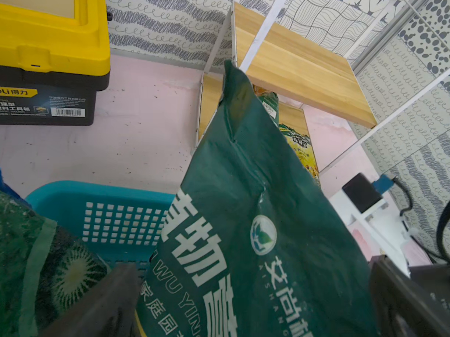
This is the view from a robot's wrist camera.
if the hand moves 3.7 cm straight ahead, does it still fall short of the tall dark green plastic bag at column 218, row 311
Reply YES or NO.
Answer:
NO
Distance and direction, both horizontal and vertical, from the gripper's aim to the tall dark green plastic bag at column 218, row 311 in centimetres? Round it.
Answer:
For a straight-on approach to the tall dark green plastic bag at column 218, row 311, shift the end effector 2 cm to the left and 6 cm down.
